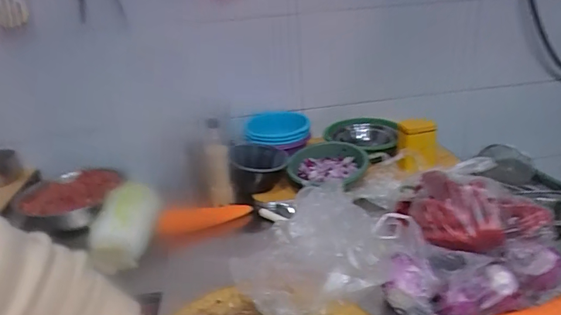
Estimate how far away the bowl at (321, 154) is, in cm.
105.9
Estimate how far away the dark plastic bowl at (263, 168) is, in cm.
110.0
